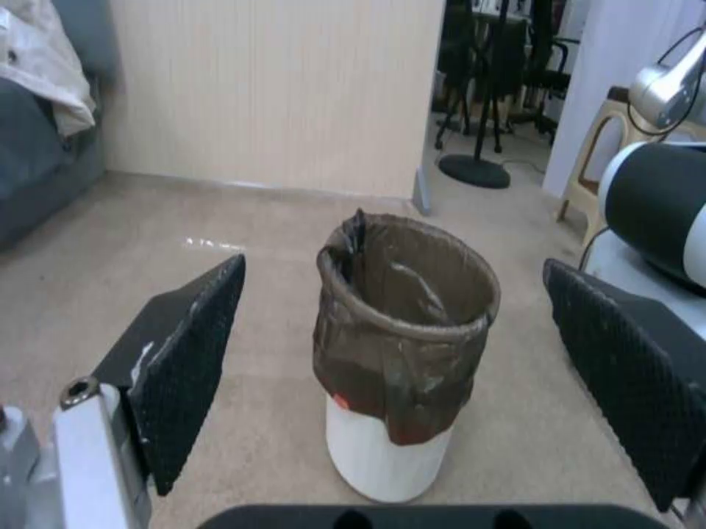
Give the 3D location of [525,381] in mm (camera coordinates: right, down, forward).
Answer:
(364, 178, 758)

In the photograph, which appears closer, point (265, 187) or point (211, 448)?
point (211, 448)

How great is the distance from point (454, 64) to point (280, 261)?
1803 mm

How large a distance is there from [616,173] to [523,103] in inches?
120.60

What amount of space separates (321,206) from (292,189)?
0.153 metres

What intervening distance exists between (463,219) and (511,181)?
70.9 centimetres

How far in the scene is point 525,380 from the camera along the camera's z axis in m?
0.758

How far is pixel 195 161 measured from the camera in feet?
4.318

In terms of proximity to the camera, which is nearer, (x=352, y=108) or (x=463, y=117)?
(x=352, y=108)

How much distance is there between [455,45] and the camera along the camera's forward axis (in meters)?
2.208

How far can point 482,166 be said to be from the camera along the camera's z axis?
6.432ft

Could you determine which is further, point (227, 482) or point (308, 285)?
point (308, 285)

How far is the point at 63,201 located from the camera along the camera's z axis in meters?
1.044

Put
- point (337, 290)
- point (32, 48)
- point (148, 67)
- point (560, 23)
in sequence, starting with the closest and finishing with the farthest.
point (337, 290)
point (32, 48)
point (148, 67)
point (560, 23)

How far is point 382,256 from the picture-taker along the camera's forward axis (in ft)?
1.991

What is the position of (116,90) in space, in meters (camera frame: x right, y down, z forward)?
(-0.791, -0.450, 1.204)

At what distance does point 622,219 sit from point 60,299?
43.67 inches

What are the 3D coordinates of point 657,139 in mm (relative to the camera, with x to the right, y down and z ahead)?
(725, -232, 852)

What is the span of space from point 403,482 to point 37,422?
1.763 ft

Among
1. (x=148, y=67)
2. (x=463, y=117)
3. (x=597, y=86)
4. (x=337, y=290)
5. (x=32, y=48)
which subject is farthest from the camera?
(x=463, y=117)

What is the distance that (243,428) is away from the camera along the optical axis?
22.88 inches

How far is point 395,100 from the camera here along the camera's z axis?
4.445ft

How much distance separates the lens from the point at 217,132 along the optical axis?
1.296m
